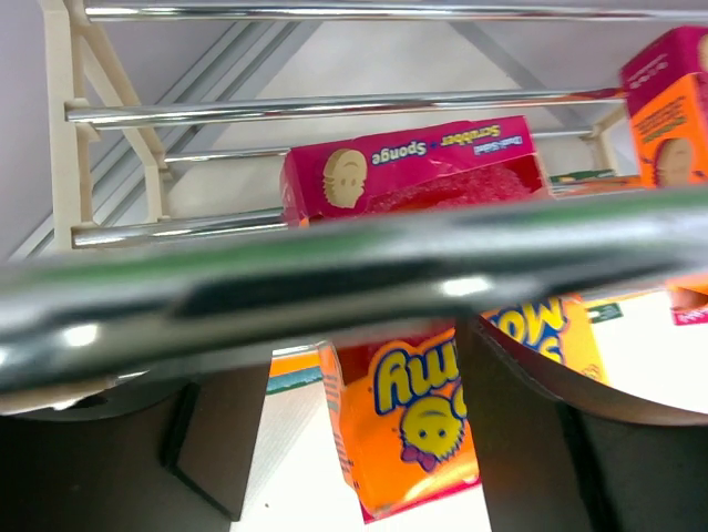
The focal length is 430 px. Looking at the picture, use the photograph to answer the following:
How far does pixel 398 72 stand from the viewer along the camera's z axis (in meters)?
0.429

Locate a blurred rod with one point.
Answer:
[332, 277]

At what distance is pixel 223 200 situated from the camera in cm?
37.4

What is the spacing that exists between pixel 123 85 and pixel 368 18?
0.495 ft

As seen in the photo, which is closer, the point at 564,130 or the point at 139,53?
the point at 139,53

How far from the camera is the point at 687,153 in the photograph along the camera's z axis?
0.212 metres

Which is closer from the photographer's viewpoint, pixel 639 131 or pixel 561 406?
pixel 561 406

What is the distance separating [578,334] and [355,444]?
0.095 m

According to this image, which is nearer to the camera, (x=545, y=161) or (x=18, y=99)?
(x=18, y=99)

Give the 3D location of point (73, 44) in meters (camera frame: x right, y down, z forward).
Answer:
(-0.128, -0.101, 0.197)

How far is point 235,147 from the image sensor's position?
38.5 cm

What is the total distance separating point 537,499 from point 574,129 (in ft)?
1.511

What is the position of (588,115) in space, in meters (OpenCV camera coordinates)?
(0.249, -0.159, 0.451)

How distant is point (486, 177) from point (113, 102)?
22.6 cm

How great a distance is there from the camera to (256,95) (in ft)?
1.311

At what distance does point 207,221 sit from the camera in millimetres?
198

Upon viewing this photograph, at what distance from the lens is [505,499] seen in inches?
3.77

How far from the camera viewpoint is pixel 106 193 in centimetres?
37.1
